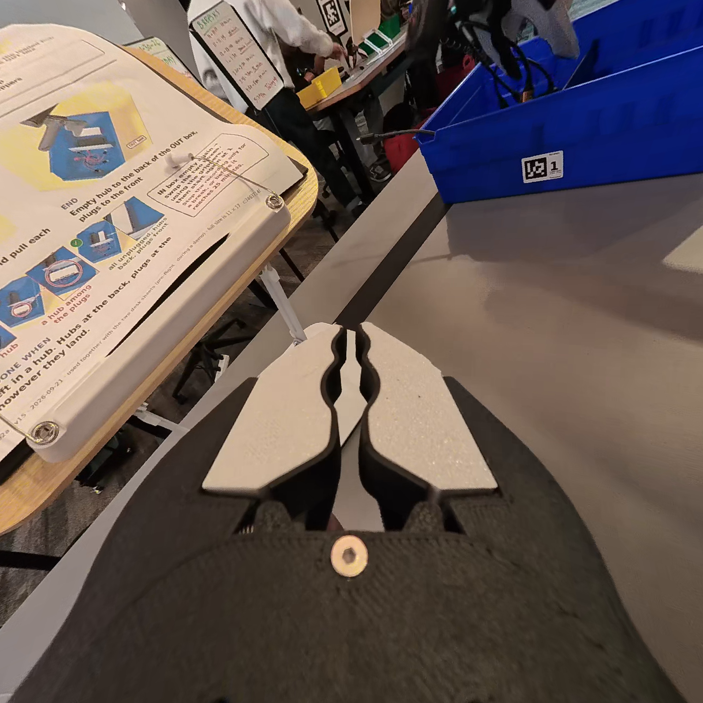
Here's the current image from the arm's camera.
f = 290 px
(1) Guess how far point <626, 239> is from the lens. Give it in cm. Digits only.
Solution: 26.6
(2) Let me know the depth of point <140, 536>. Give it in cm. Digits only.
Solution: 5.5
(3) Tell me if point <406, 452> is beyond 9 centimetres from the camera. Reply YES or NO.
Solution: NO
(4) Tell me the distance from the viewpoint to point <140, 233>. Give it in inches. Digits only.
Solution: 8.0
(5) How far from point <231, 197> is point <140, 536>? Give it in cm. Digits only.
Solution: 21.6
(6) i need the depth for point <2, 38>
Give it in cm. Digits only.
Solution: 25.9
